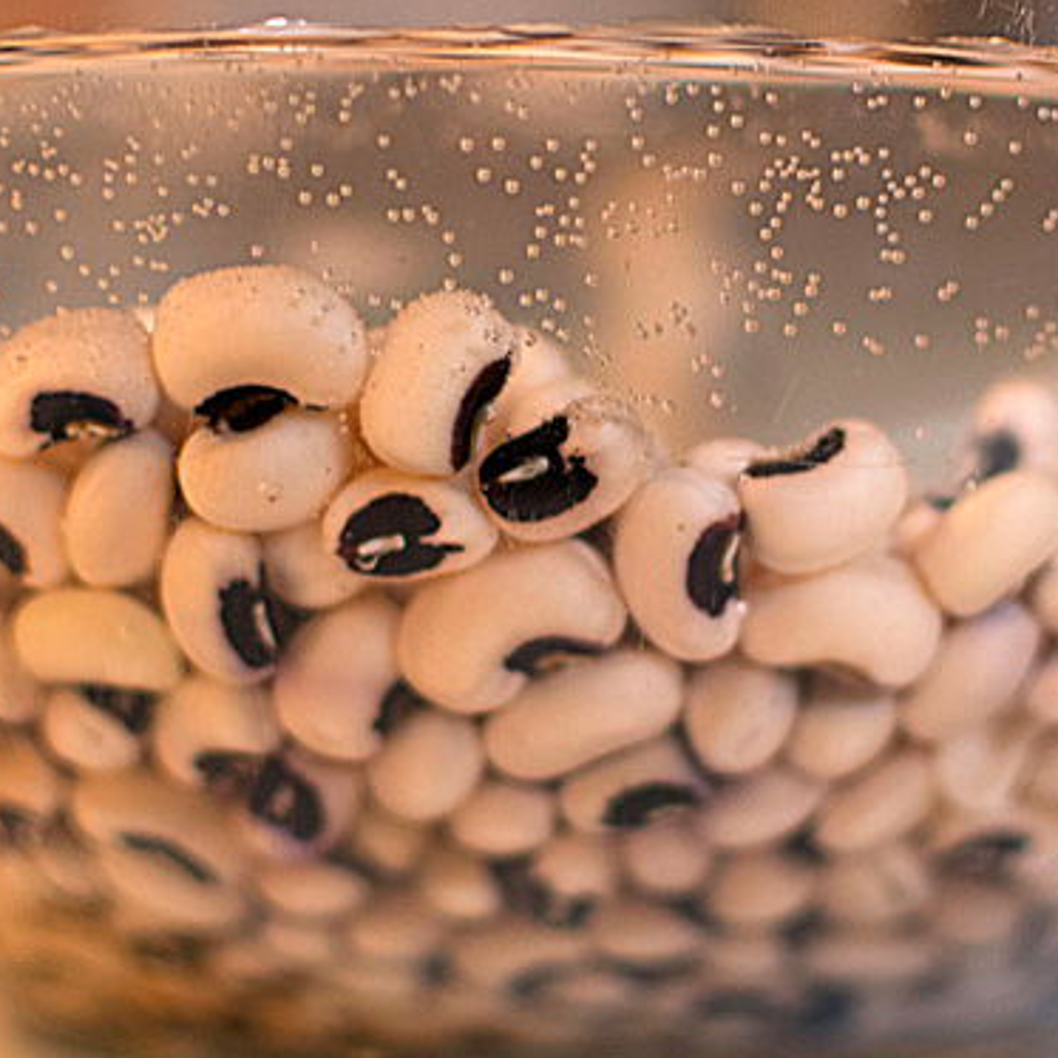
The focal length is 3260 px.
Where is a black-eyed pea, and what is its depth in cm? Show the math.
Pixel: (506, 622)
Opposite edges: (401, 667), (614, 577)
Size in pixels = √((614 − 401)² + (667 − 577)²) = 231 px
True size ≈ 1.1 cm
Distance = focal length × true size / size in pixels = 3260 × 1.1 / 231 = 15.5 cm
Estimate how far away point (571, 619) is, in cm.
14.8
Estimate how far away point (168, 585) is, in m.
0.15
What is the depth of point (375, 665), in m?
0.15
